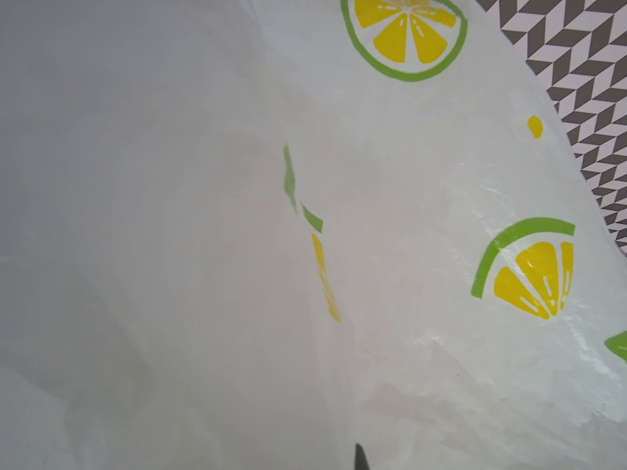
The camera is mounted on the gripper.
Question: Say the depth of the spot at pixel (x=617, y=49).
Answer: about 356mm

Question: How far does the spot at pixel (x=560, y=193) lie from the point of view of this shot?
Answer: about 169mm

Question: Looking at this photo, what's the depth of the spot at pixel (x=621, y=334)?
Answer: about 165mm

